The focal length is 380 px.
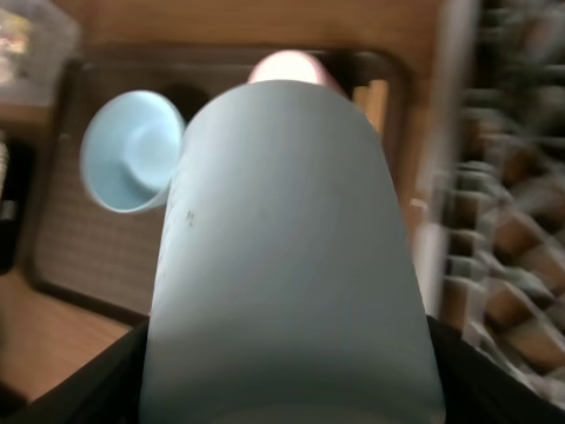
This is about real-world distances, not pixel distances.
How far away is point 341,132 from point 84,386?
2.95 inches

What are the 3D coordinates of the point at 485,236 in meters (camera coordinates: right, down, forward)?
(0.156, 0.019, 0.294)

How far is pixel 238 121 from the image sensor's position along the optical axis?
94 mm

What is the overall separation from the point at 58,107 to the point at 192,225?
47.1cm

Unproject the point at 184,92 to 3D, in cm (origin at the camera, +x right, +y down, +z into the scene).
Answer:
(-10.6, -12.9, 40.8)

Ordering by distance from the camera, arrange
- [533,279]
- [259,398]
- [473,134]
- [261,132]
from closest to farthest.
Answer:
[259,398]
[261,132]
[533,279]
[473,134]

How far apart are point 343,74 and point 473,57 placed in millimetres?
109

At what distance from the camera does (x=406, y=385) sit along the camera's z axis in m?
0.065

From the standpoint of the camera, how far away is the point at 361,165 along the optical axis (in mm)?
90

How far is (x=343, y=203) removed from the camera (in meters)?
0.080

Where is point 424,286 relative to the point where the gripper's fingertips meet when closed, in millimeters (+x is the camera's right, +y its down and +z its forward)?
(97, 16, 162)

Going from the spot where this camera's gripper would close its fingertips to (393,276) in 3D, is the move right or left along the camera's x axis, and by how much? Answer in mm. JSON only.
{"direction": "right", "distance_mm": 24}

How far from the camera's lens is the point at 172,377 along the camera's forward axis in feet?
0.213

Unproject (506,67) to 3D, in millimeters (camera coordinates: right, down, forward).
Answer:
(176, -113, 301)

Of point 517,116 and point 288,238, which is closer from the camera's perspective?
point 288,238

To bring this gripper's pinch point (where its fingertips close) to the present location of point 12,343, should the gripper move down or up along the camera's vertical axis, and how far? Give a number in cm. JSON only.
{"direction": "down", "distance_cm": 12.4}

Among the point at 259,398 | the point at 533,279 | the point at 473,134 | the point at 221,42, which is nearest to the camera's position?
the point at 259,398

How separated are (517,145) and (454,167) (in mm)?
51

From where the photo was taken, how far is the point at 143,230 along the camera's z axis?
15.95 inches

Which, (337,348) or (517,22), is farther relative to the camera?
(517,22)

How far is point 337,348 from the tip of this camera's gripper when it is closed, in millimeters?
35

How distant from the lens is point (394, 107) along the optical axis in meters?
0.335

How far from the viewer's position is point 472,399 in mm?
65

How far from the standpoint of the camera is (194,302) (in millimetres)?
70

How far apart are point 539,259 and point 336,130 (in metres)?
0.266

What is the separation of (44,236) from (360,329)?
0.487 meters

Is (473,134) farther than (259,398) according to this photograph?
Yes
